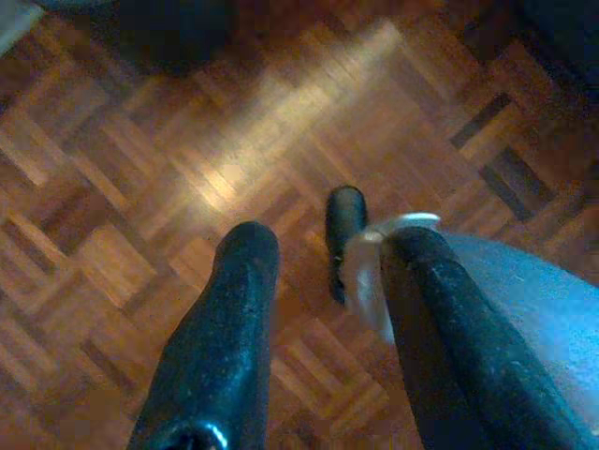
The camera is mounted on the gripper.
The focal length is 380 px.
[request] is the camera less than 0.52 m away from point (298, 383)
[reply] No
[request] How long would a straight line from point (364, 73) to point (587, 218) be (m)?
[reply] 0.455 m
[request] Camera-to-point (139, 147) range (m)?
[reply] 0.665 m
